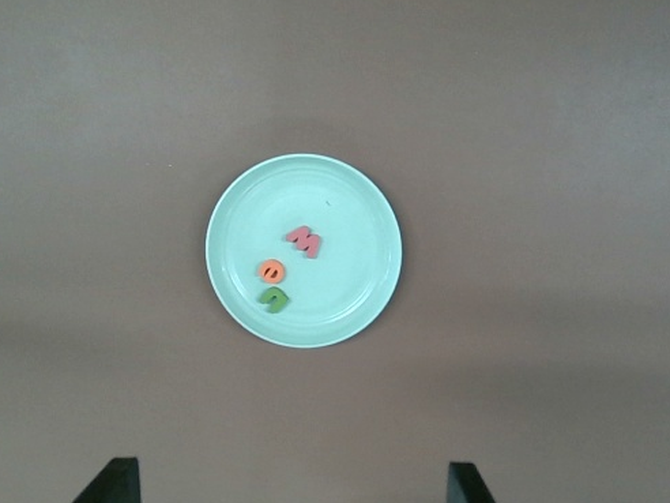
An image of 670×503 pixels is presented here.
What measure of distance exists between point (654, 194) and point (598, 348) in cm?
17.1

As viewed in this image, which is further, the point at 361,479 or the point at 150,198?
the point at 361,479

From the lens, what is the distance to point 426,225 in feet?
1.81

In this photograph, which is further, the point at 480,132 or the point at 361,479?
the point at 361,479

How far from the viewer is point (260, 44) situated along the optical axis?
20.86 inches

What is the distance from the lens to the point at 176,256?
562 mm

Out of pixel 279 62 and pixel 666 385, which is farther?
pixel 666 385

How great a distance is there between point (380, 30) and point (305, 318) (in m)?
0.30

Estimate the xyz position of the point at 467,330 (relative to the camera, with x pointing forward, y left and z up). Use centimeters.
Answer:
(56.8, -14.4, -8.6)

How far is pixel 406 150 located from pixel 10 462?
58.0 centimetres

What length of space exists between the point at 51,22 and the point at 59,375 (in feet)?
1.22

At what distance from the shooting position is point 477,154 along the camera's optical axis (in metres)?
0.54

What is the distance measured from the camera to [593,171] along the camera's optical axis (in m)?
0.54

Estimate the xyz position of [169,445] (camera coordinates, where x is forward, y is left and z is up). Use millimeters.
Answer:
(595, 191, -224)

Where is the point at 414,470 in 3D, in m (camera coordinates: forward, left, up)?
(0.593, -0.092, -0.253)

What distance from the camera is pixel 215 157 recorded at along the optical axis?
1.792 ft

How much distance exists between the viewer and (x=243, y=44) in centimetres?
53.0

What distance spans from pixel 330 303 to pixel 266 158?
6.46 inches

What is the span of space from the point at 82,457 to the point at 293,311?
0.31 meters

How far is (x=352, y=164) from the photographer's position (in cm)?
54.5

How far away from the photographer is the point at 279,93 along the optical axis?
53.6 centimetres
